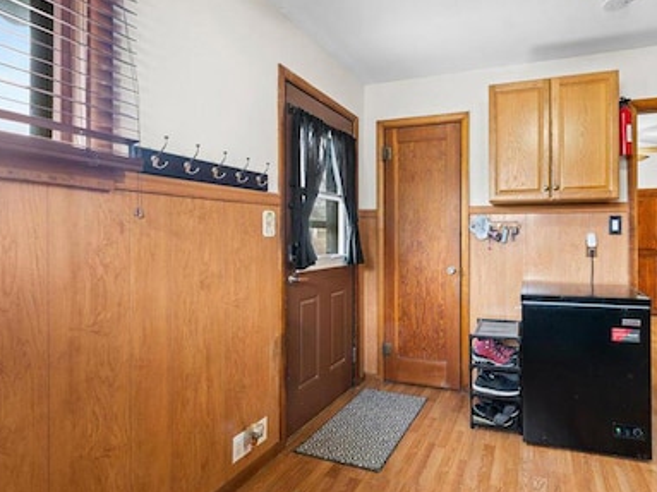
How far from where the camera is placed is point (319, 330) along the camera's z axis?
2.76 meters

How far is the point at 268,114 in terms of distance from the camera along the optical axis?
2270 millimetres

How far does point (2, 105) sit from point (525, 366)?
7.85 feet

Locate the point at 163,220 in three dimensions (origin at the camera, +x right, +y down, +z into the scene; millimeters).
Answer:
(-588, -94, 1695)

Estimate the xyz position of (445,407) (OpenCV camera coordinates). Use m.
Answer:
(0.84, 1.14, 2.65)

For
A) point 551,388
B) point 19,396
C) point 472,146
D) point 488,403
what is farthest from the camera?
point 472,146

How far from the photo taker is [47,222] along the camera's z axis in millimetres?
1369

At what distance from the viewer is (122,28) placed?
1.61 meters

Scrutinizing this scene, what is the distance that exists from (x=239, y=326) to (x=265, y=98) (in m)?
1.20

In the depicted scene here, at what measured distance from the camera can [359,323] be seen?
3.28 metres

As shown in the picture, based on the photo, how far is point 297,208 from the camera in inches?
97.3

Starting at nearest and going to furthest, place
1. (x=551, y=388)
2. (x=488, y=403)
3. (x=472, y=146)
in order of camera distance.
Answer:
(x=551, y=388), (x=488, y=403), (x=472, y=146)

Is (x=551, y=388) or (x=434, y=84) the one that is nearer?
(x=551, y=388)

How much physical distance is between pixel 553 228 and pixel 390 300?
4.59 feet

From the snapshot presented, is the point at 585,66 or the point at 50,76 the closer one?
the point at 50,76

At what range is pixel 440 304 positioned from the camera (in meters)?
3.01

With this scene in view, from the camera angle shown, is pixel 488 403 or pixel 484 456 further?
pixel 488 403

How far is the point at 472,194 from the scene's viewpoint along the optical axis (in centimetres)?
288

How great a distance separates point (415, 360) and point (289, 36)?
7.96ft

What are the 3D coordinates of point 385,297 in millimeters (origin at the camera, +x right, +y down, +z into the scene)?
(507, 427, 3225)

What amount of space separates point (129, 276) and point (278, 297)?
859mm

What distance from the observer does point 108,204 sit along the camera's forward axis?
1521 mm

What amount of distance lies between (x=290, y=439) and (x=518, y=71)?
294 centimetres
